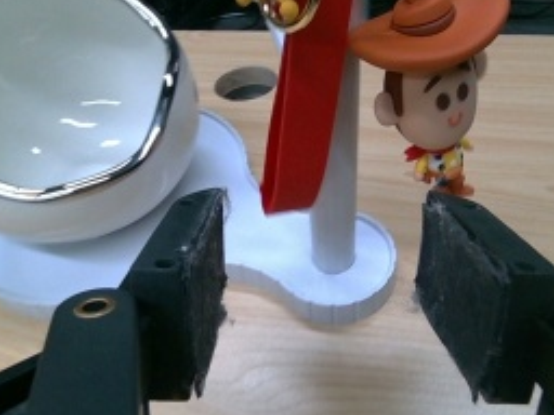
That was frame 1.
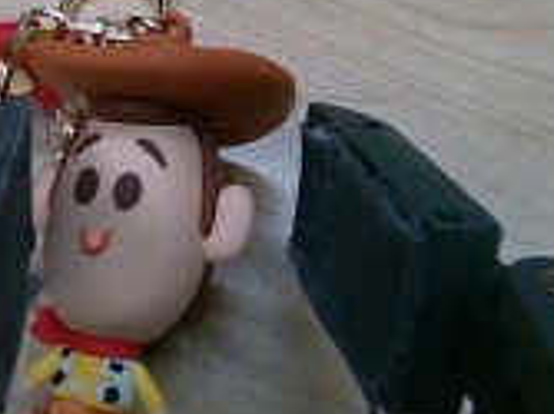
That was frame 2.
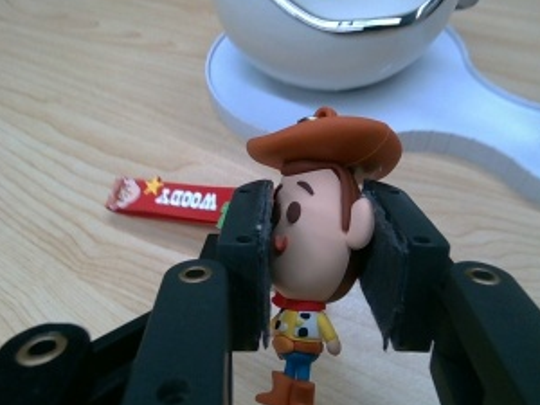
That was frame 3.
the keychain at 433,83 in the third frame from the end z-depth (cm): 14.7
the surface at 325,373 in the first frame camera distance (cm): 19.7
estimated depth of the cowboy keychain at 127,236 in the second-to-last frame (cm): 9.6
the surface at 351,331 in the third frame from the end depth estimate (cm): 20.9
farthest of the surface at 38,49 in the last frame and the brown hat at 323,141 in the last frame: surface at 38,49 in the last frame
